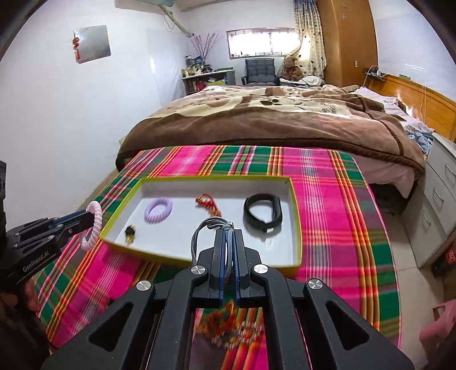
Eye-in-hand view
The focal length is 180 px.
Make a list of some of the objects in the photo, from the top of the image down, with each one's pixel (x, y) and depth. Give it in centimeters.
1. brown teddy bear: [291, 72]; 202.2 cm
2. brown blanket: [328, 117]; 73.0 cm
3. red string bracelet: [205, 201]; 28.7 cm
4. purple coiled hair tie: [150, 218]; 26.5 cm
5. black wristband: [256, 224]; 22.7 cm
6. black gold hair claw: [129, 232]; 24.0 cm
7. white shallow box: [168, 242]; 23.4 cm

